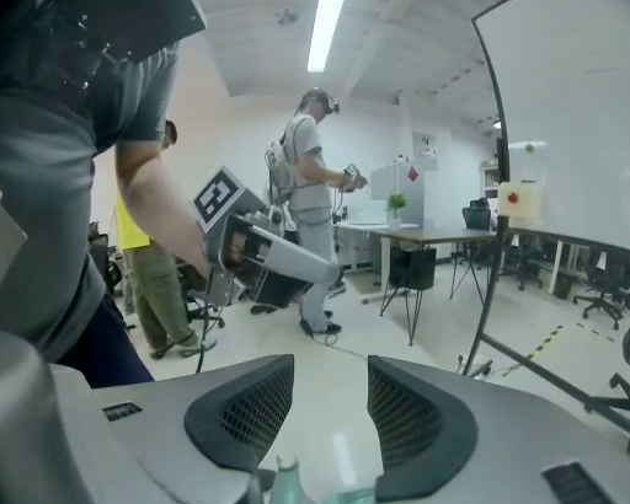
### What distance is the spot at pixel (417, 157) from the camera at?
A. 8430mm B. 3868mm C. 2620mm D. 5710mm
B.

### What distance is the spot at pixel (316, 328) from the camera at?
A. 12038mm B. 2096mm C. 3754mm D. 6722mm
B.

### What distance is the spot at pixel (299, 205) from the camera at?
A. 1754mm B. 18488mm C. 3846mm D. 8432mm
A.

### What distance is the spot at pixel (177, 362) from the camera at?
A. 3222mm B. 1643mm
B.

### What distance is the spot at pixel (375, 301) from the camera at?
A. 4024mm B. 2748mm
B.

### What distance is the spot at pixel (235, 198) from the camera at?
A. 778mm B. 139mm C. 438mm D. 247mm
D.

